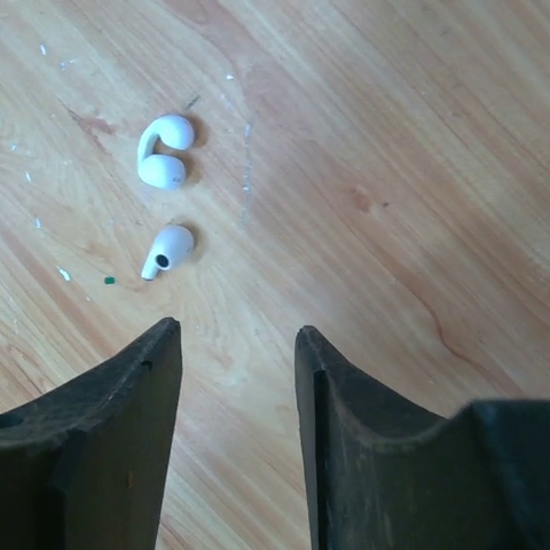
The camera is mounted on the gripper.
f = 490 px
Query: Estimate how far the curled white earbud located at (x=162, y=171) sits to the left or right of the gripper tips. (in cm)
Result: Left 2.9 cm
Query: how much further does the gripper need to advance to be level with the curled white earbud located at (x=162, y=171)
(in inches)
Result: 2.5 in
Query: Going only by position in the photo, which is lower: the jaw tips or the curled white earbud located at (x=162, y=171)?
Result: The jaw tips
